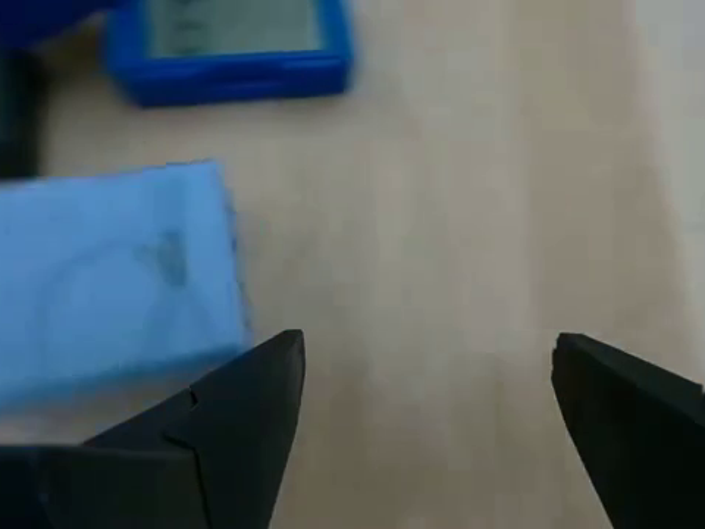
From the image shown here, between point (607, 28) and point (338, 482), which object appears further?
point (607, 28)

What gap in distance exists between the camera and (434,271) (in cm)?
12.7

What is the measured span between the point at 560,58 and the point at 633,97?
27 mm

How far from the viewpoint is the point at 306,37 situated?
0.130 metres

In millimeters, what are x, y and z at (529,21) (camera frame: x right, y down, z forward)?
(59, -81, 154)

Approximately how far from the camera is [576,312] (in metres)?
0.127

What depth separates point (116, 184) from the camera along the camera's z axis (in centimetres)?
10.5

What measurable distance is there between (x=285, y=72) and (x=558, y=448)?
12.2 cm

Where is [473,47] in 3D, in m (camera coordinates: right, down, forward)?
(0.039, -0.069, 0.149)

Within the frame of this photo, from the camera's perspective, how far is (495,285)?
0.127m

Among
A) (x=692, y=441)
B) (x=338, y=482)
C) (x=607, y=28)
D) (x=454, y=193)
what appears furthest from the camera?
(x=607, y=28)

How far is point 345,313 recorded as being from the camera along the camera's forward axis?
0.122 metres

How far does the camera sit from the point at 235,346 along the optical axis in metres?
0.098

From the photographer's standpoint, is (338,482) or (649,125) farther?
(649,125)

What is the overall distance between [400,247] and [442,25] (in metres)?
0.077

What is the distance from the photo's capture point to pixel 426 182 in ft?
0.440

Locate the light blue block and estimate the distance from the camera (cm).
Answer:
(78, 278), 9.8 cm

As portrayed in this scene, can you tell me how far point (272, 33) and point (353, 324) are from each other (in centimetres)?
8.2
